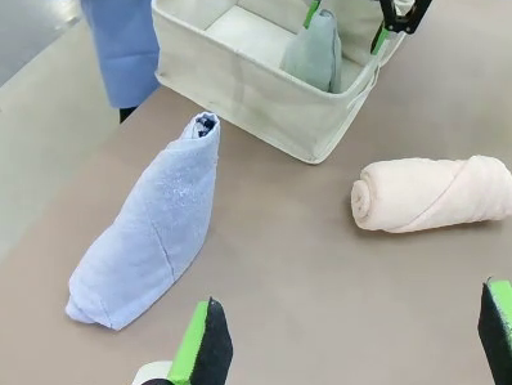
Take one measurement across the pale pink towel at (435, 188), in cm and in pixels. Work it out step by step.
Physical size ≈ 8.3 cm
Endpoints: (432, 160), (439, 225)
Apparent size = √((439 - 432)² + (225 - 160)²) = 65 px
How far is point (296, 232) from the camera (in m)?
0.570
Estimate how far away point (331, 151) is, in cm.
63.3
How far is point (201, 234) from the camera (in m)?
0.498
